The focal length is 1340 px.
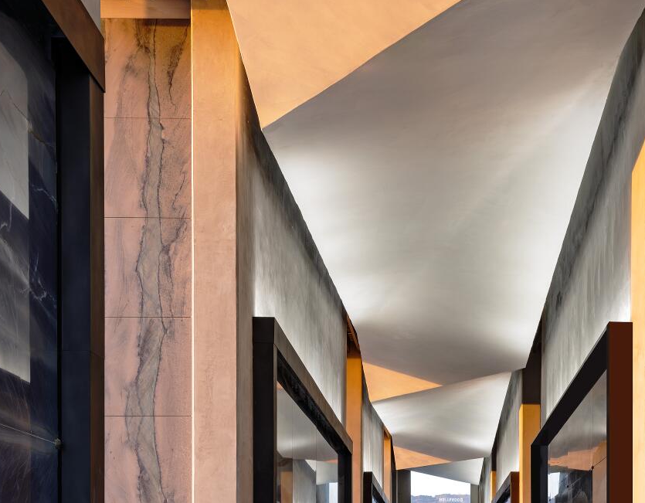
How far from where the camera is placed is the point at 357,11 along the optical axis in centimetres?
936

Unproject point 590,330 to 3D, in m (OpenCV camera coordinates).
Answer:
(2.83, 0.83, 13.97)

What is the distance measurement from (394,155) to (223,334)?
3.08 m

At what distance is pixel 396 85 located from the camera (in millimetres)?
10543

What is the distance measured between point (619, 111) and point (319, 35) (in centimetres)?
353

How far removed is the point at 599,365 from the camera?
462 inches

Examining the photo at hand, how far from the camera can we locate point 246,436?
1063 cm

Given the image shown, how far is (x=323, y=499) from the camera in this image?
17034 millimetres

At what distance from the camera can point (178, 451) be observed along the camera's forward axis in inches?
426

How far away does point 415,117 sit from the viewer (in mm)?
11458

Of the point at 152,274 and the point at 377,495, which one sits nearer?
the point at 152,274

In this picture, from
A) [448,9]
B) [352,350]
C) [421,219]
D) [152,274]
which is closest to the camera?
[448,9]

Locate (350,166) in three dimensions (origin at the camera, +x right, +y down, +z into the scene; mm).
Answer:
(272, -803, 12865)

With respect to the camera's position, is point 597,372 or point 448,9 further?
point 597,372

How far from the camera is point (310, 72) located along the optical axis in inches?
400

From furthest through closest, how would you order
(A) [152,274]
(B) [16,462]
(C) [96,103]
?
(A) [152,274] > (C) [96,103] > (B) [16,462]

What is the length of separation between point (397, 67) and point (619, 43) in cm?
183

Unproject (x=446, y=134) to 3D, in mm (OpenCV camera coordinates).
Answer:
(1123, -1053, 12115)

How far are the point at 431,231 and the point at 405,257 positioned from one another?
1.45 m

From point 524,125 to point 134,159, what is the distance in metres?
3.56

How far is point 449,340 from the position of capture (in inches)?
905

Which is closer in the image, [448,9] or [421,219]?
[448,9]

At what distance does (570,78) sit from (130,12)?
12.0 feet
